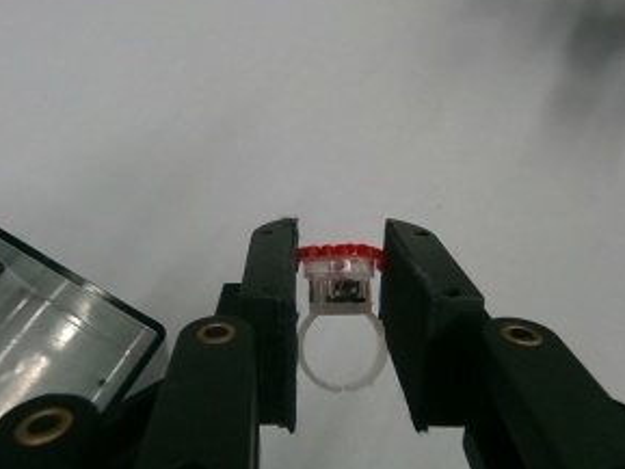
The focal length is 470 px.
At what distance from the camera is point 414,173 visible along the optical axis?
204mm

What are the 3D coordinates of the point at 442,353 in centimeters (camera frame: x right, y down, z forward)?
(2.1, 1.9, 7.7)

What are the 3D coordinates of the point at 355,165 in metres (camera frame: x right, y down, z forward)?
(0.018, -0.030, 0.200)

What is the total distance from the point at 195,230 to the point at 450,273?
11.2cm

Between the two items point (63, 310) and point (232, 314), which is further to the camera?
point (63, 310)

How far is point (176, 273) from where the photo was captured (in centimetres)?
16.2

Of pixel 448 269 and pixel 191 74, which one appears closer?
pixel 448 269

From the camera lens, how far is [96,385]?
14.0cm

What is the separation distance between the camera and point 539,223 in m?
0.206

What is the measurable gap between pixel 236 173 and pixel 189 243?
0.036 m

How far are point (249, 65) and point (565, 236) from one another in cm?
16.0

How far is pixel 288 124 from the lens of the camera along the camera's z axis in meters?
0.203

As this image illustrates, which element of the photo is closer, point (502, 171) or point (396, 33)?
point (502, 171)

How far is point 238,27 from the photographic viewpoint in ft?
0.737

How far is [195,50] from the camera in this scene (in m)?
0.212

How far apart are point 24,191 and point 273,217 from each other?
0.298 ft

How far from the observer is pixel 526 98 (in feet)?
0.798
